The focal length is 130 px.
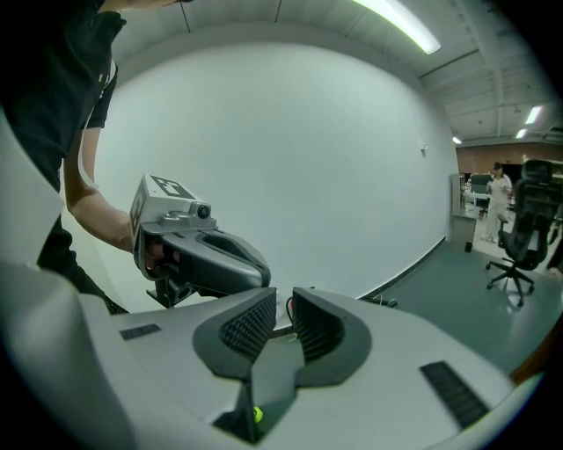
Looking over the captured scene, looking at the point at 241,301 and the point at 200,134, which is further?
the point at 200,134

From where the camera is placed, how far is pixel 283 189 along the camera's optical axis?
69.1 cm

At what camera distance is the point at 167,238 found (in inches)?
3.87

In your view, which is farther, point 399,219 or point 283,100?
point 399,219

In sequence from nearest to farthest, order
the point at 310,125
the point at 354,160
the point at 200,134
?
1. the point at 200,134
2. the point at 310,125
3. the point at 354,160

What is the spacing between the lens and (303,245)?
2.500 ft

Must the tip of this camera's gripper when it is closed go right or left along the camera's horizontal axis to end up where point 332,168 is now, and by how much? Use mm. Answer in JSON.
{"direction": "right", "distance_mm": 307}

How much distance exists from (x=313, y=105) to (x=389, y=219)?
38.50 inches

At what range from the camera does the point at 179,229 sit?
0.398 feet

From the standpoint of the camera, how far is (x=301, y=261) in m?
0.78

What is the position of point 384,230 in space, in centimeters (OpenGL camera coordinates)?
(80.2, -5.8, -88.3)

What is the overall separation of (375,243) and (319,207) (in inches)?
22.20

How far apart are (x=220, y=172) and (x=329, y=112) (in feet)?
2.46

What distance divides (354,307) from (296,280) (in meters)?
0.79

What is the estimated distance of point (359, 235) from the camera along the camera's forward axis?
0.83 m

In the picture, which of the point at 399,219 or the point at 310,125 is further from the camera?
the point at 399,219

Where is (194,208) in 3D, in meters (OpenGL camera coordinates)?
(-0.108, 0.018, -0.145)

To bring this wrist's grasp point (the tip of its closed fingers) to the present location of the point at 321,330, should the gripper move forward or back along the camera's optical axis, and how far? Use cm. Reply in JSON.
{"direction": "back", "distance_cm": 3.6}

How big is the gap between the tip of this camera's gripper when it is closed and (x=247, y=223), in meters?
0.61

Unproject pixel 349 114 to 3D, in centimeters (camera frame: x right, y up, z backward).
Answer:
(45.4, 73.3, -68.5)

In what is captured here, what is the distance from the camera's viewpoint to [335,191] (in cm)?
74.8

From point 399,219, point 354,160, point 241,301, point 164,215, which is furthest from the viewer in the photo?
point 399,219

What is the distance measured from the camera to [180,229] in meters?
0.12

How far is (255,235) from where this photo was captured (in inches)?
27.66

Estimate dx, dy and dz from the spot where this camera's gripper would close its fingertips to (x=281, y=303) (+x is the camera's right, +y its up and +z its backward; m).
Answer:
(-0.001, -0.481, -0.693)

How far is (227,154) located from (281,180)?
31.7 cm

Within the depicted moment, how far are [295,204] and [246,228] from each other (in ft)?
0.95
